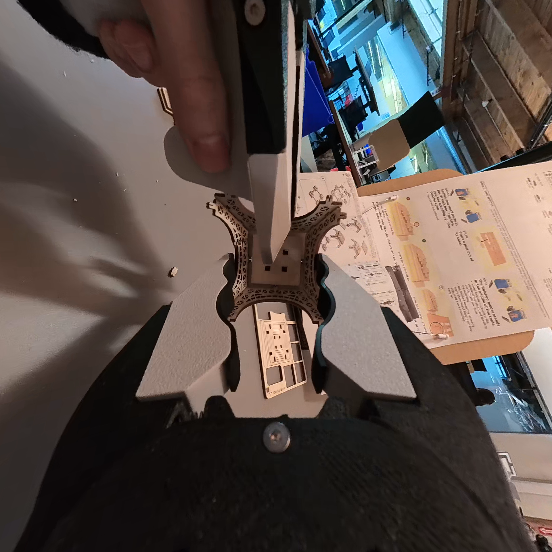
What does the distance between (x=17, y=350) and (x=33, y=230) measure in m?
0.06

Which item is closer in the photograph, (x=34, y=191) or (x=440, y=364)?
(x=440, y=364)

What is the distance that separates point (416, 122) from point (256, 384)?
215.0 cm

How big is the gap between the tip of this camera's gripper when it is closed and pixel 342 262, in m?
0.24

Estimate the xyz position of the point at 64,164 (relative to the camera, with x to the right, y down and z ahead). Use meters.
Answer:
(-0.132, -0.070, 0.144)

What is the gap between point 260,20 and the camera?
0.06 m

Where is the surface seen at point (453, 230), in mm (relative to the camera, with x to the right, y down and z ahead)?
(319, -82, 416)

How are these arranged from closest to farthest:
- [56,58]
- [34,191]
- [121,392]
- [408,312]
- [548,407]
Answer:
[121,392], [34,191], [56,58], [408,312], [548,407]

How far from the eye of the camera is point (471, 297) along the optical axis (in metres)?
0.39

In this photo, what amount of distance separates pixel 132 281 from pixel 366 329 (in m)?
0.15

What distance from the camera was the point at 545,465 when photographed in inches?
195.68

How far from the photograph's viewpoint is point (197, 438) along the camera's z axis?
0.161 ft

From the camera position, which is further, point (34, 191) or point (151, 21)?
point (34, 191)

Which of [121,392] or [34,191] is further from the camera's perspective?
[34,191]

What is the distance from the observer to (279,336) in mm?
280

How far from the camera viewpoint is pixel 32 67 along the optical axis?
14.5 cm

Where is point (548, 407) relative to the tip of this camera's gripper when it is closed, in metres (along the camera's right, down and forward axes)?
(5.524, 2.678, 4.548)

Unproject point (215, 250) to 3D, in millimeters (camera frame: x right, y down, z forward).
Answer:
(-61, -26, 235)

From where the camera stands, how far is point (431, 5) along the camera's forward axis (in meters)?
4.86

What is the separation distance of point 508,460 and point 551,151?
3415 millimetres

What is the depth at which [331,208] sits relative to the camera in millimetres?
128

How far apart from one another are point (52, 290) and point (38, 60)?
0.15m

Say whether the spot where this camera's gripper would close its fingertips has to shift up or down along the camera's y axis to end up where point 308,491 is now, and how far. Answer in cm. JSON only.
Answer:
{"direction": "down", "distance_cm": 5.4}

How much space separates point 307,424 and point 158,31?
0.13 metres

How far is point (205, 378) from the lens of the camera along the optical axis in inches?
2.57

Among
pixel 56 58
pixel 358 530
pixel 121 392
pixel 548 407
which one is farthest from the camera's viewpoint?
pixel 548 407

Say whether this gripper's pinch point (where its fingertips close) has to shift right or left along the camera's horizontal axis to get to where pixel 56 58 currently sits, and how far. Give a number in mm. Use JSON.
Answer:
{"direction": "left", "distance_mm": 152}
